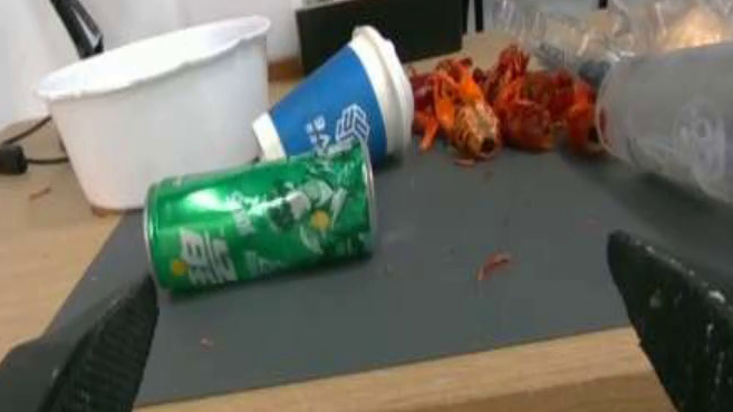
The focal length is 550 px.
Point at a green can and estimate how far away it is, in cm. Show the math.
Location: (253, 221)
Opposite edges: (146, 241), (374, 196)
Size in pixels = sqrt((374 - 146)^2 + (241 - 196)^2) = 232 px
True size ≈ 14.1 cm
Depth = focal length * true size / size in pixels = 550 * 14.1 / 232 = 33.4 cm
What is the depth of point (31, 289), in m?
0.405
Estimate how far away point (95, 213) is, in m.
0.504
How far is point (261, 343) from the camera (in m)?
0.299
